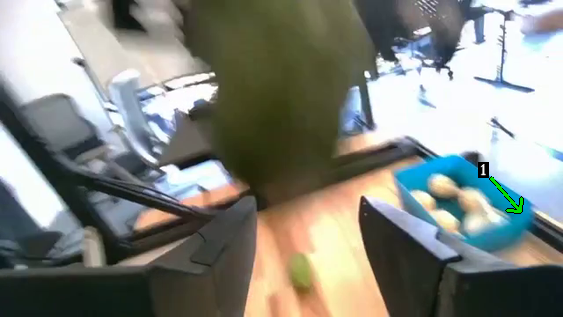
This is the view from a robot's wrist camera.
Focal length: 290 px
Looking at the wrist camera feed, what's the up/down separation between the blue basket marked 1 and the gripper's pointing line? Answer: Down: 0.153 meters
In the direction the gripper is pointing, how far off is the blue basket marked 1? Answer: 0.250 meters
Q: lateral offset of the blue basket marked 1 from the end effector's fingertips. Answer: Right: 0.317 meters
